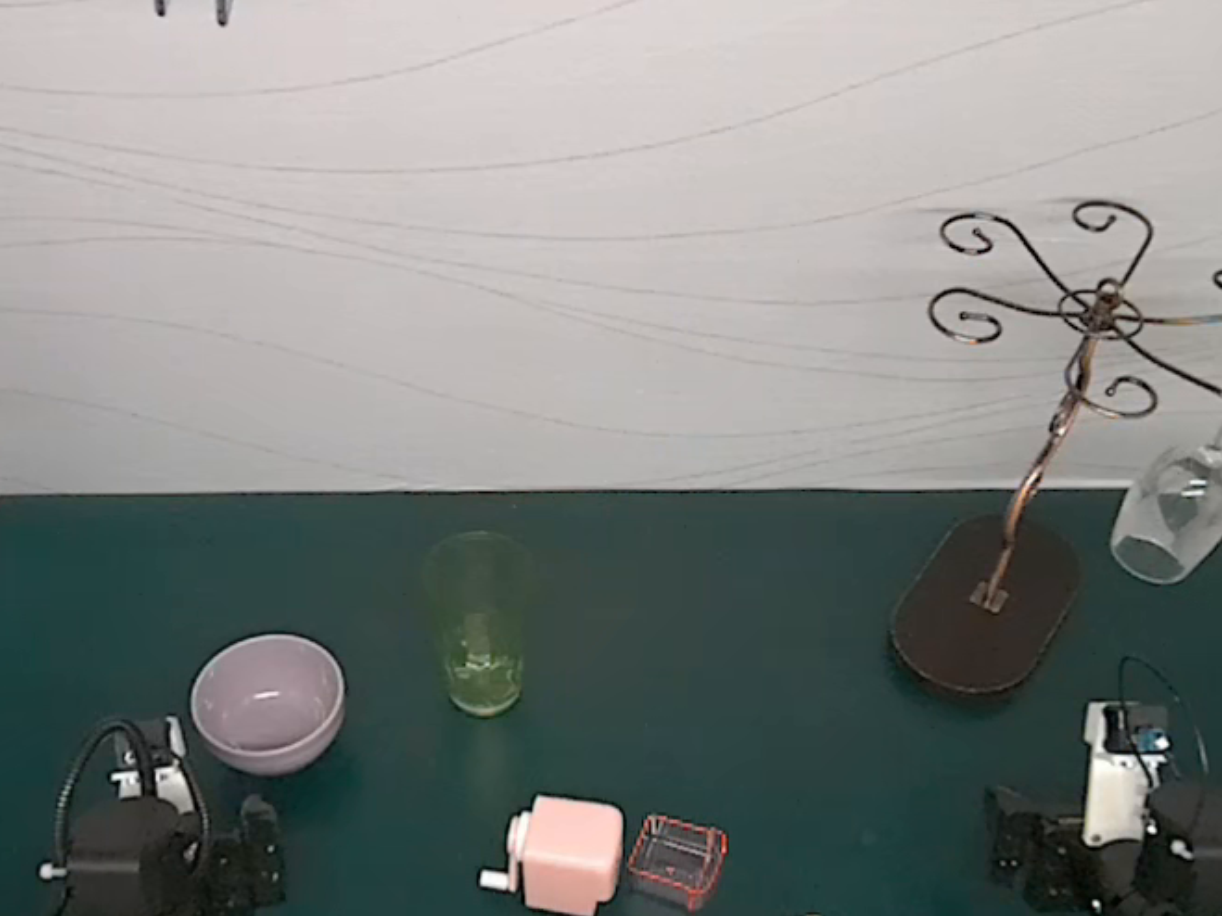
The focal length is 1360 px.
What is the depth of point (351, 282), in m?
1.123
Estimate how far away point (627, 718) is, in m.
1.116
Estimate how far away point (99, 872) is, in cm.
72.6
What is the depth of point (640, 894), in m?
0.996
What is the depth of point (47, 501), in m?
1.251
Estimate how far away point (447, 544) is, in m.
1.020
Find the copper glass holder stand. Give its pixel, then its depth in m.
(994, 597), 1.144 m
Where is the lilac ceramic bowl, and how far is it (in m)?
(271, 701), 1.047 m
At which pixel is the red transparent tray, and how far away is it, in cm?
(683, 870), 99.5 cm
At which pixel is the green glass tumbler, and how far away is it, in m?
(483, 623), 1.015 m
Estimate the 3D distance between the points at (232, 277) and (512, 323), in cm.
23.5
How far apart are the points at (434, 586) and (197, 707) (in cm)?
20.0
